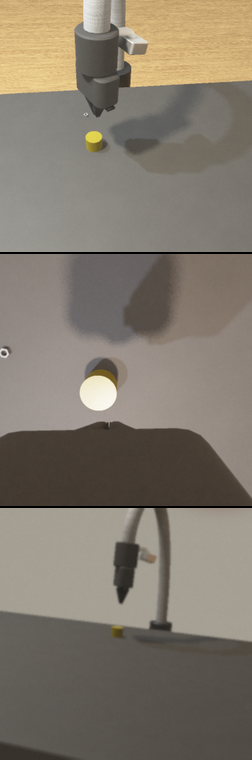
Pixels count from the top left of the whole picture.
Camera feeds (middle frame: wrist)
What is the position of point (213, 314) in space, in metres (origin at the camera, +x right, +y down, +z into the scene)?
(0.095, -0.072, 0.235)

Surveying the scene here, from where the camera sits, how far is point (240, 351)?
0.806ft

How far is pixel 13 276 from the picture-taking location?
22.2 centimetres

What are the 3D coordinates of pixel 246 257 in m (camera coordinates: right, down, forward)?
(0.124, -0.126, 0.222)

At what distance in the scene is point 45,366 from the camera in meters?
0.246

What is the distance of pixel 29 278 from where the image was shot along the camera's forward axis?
0.223 metres

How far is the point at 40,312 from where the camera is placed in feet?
0.759

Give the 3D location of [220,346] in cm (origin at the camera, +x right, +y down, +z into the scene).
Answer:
(10.7, -3.8, 24.4)

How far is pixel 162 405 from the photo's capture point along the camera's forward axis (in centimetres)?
26.1

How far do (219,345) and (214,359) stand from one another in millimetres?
17

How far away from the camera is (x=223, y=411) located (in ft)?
0.867

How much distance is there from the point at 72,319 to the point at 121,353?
6.5 centimetres

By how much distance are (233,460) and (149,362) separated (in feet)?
0.566

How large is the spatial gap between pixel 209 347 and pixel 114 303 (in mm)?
117

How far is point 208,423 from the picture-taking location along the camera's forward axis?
268 millimetres

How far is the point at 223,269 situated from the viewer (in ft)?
0.734
